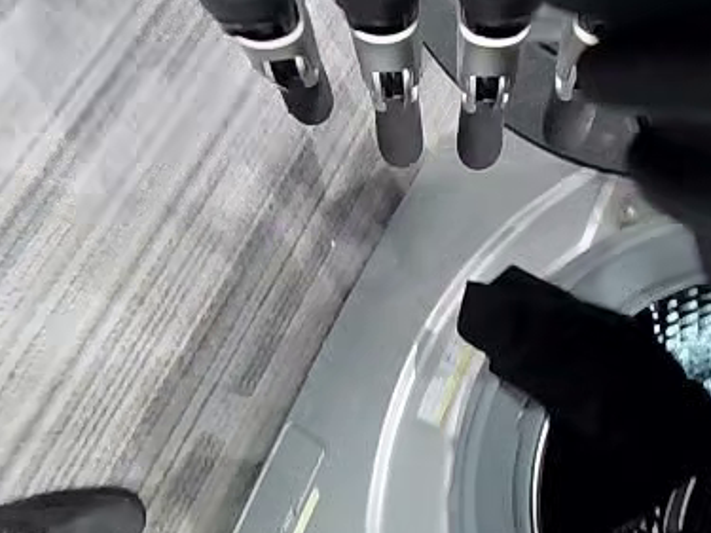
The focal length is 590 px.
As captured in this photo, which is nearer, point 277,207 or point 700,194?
point 700,194

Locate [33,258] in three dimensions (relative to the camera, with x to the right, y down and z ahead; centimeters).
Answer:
(-27.7, -0.9, 57.7)

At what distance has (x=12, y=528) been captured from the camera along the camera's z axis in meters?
0.537

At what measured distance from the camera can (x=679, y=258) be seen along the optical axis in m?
0.394

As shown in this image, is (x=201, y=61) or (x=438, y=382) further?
(x=201, y=61)

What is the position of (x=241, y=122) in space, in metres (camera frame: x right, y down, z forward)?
(-0.116, -0.151, 0.639)

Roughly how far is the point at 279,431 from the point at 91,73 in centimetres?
41.0

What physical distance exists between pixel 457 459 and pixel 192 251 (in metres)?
0.347

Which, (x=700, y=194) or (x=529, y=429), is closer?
(x=700, y=194)

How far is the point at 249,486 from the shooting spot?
69.1cm

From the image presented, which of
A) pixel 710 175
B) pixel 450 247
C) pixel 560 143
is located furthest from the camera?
pixel 450 247

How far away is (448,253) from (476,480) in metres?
0.203

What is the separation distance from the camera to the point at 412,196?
65.4cm

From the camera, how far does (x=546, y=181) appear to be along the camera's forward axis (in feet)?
1.577

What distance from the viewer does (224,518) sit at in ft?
2.258

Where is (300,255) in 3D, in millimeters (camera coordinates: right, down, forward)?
(-60, -14, 688)

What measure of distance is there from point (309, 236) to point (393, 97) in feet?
1.764

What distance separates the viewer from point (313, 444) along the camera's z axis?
578 mm

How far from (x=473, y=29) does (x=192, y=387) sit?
58.9cm

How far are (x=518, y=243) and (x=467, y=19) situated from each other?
1.240ft

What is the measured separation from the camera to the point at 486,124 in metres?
0.157

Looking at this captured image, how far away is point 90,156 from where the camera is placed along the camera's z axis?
583 mm

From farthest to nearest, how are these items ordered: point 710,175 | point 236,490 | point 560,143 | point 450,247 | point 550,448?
1. point 236,490
2. point 450,247
3. point 550,448
4. point 560,143
5. point 710,175
